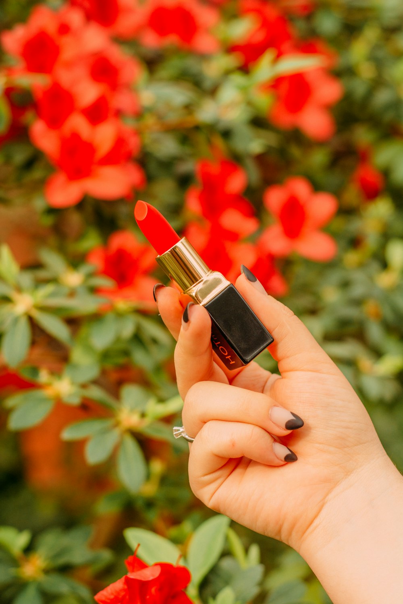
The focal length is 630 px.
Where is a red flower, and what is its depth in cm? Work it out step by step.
Pixel: (89, 160)
Edges: (33, 143), (142, 171)
Apparent span = sqrt((142 - 33)**2 + (171 - 143)**2) = 113 px
True span ~ 5.4 cm
Distance from the camera = focal length * true span / apparent span = 630 * 5.4 / 113 = 30.1 cm
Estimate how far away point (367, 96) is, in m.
0.454
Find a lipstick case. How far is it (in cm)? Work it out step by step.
Pixel: (219, 304)
Edges: (173, 246), (255, 356)
Apparent span = sqrt((255 - 173)**2 + (356 - 246)**2) = 137 px
True span ~ 4.8 cm
Distance from the camera = focal length * true span / apparent span = 630 * 4.8 / 137 = 22.1 cm
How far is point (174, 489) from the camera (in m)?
0.339
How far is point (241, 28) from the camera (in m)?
0.387
